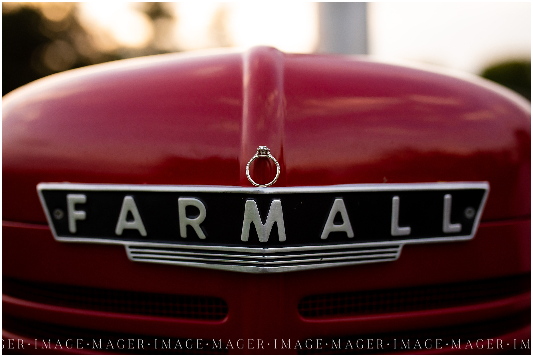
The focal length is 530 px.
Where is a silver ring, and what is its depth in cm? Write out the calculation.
Position in the image: (258, 155)
Edges: (262, 186), (263, 146)
Apparent size = √((263 - 262)² + (186 - 146)²) = 40 px
Physical size ≈ 2.4 cm
Depth = focal length × physical size / apparent size = 530 × 2.4 / 40 = 31.8 cm
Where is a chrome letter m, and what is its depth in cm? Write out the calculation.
Position in the image: (259, 224)
Edges: (242, 222), (282, 220)
Apparent size = √((282 - 242)² + (222 - 220)²) = 40 px
Physical size ≈ 2.3 cm
Depth = focal length × physical size / apparent size = 530 × 2.3 / 40 = 30.5 cm
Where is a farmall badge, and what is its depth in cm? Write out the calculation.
Position in the image: (271, 216)
Edges: (50, 222), (478, 219)
Apparent size = √((478 - 50)² + (222 - 219)²) = 428 px
Physical size ≈ 25.9 cm
Depth = focal length × physical size / apparent size = 530 × 25.9 / 428 = 32.1 cm
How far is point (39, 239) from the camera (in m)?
0.345
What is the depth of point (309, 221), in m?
0.315
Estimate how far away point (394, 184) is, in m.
0.322
